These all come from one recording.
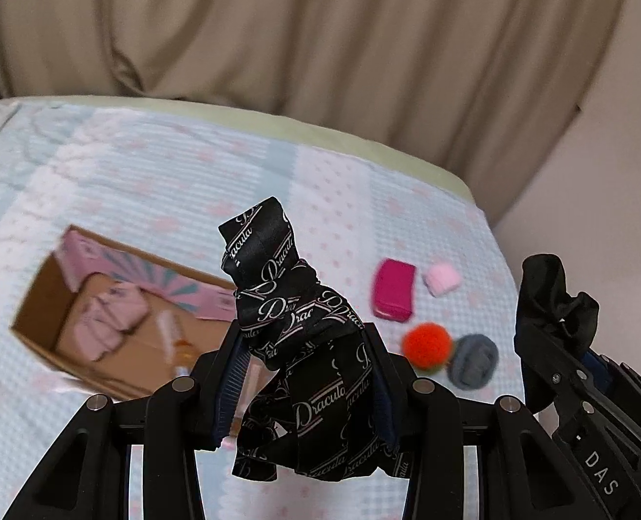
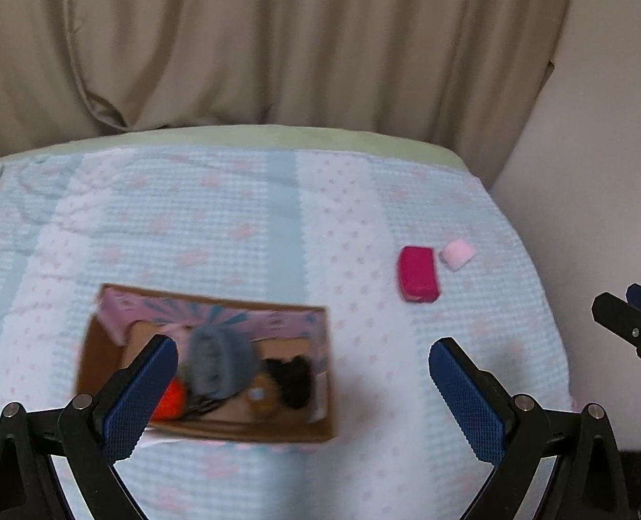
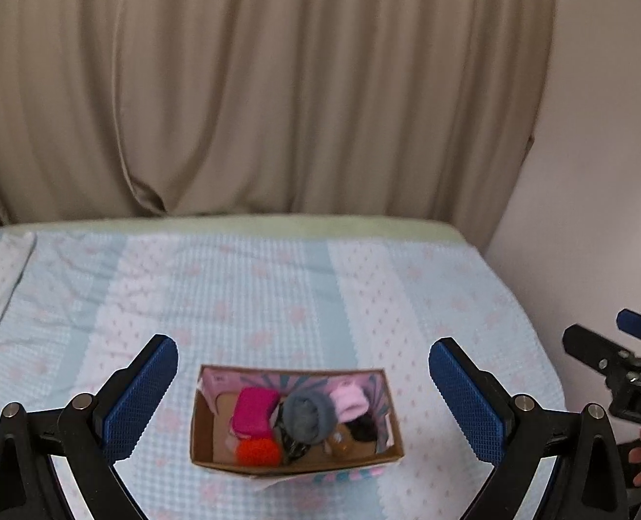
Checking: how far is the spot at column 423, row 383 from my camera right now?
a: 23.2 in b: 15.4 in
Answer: a
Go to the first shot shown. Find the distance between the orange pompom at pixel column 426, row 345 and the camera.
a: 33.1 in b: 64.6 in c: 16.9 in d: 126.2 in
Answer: c
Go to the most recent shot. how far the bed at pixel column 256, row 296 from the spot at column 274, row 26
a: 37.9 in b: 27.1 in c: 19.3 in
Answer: b
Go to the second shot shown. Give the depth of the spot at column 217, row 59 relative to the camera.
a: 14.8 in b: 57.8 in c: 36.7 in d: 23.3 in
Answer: d
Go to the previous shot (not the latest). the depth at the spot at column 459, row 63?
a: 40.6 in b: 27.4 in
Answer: b
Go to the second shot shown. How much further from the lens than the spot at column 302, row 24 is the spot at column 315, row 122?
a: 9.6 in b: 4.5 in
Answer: a
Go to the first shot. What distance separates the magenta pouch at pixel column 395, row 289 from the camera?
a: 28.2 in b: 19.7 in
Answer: b
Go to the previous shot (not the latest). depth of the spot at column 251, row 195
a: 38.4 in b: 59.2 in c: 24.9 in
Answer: c
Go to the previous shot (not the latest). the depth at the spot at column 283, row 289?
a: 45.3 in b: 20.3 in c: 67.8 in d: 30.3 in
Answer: b
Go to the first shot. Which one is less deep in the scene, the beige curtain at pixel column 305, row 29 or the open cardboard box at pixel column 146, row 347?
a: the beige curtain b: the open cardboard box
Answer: b
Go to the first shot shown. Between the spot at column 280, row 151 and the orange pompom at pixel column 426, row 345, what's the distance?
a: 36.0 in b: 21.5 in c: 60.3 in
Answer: b
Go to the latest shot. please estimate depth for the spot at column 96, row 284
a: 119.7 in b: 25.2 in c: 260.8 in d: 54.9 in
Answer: b
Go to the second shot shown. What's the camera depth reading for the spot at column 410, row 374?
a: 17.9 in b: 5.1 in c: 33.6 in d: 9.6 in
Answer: a
